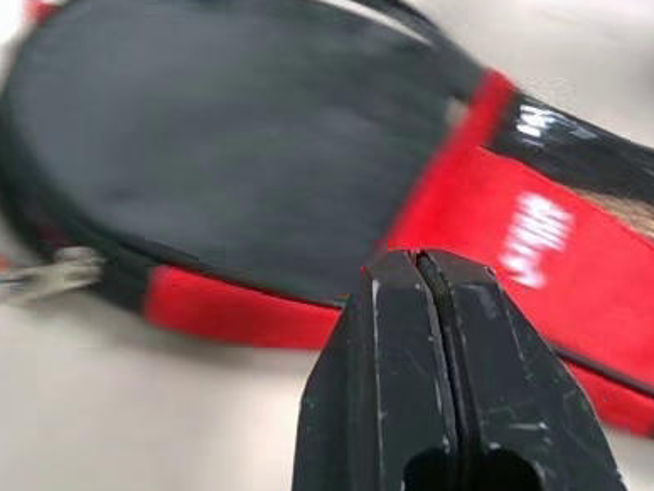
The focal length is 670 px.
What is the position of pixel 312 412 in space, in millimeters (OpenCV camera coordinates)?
(-1, 18, 72)

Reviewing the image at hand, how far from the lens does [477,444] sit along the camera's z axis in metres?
0.06

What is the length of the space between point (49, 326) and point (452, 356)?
0.14 metres

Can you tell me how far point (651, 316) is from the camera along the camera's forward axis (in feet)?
0.62

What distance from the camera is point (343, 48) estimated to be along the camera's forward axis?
0.25 metres

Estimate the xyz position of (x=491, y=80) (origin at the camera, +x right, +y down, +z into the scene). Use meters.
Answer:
(0.062, -0.062, 0.244)

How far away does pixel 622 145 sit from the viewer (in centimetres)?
23.1

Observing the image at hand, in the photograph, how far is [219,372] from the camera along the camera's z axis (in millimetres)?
178

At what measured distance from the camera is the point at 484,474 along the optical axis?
61mm

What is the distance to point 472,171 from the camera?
0.683 feet

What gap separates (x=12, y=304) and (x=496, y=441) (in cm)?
15.8

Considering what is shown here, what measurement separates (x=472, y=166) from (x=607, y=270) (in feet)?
0.17

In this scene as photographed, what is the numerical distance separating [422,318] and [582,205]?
0.15 metres

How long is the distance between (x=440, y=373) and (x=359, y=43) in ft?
0.69

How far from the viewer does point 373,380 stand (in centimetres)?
6.5

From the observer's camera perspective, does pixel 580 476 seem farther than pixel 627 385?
No

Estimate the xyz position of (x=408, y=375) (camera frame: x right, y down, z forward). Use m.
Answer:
(0.008, 0.013, 0.066)

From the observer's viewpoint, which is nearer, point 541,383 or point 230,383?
point 541,383

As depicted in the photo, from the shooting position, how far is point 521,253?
19.3 cm

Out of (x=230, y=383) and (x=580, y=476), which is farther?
(x=230, y=383)

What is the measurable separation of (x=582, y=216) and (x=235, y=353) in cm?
11.4
